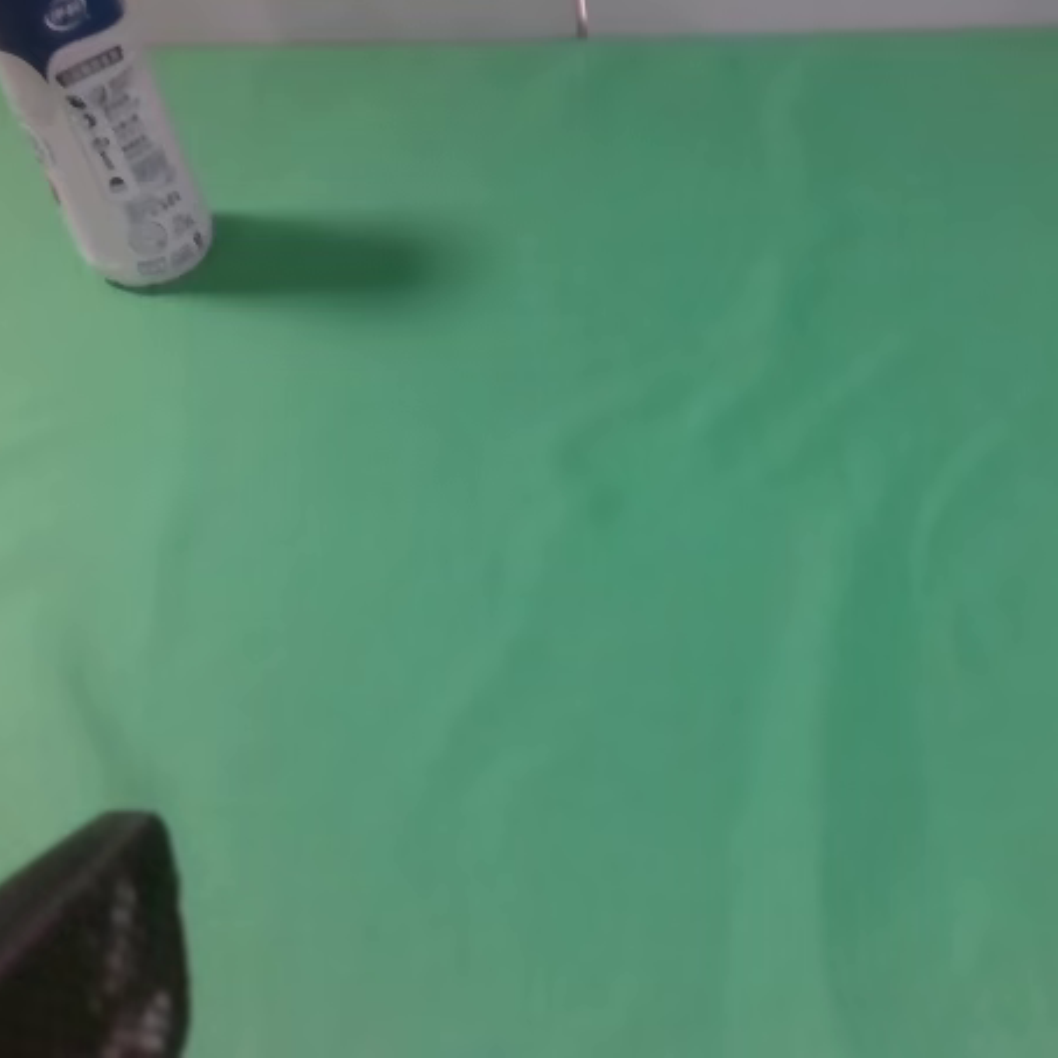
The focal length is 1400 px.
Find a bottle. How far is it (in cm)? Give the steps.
Location: (94, 129)
Endpoints: (23, 125), (147, 72)
Span in the image = √((147 - 23)² + (125 - 72)²) = 135 px
Physical span ≈ 4.6 cm
Distance from the camera = focal length · physical span / span in the image = 1400 · 4.6 / 135 = 47.7 cm
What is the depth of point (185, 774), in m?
0.405
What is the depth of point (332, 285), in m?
0.545
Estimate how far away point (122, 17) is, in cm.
48.0
